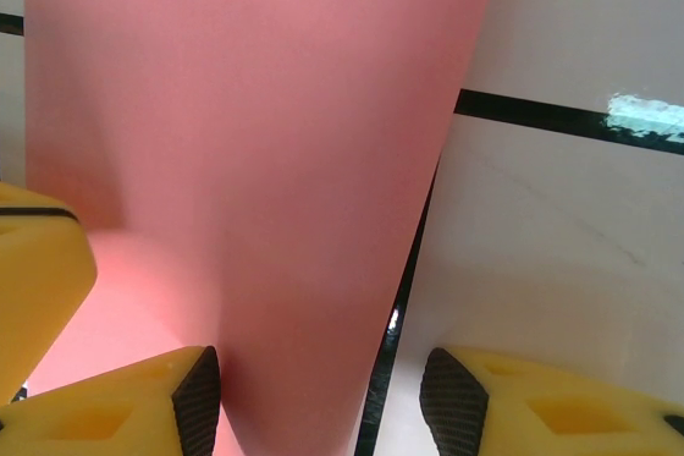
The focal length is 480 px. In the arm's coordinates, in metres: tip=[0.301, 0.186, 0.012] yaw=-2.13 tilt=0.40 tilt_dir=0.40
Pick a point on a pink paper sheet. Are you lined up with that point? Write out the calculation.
Pink paper sheet: at (247, 60)
Where the gripper would land: (335, 357)
Gap right in the picture ~ -0.015 m
Gap up in the picture ~ 0.058 m
Picture right, in the arm's axes = (cos(yaw), sin(yaw)) = (cos(-2.13), sin(-2.13)) = (-0.531, -0.848)
Picture up, in the arm's axes = (-sin(yaw), cos(yaw)) = (0.848, -0.531)
Move = gap right * picture right + gap up * picture up = -0.015 * (-0.531, -0.848) + 0.058 * (0.848, -0.531) = (0.057, -0.018) m
Target = tip + move = (0.301, 0.186) + (0.057, -0.018) = (0.358, 0.168) m
Length of the move = sqrt(0.057**2 + (-0.018)**2) = 0.060 m
Lined up (within 0.02 m)? 0.060 >= 0.02, so no
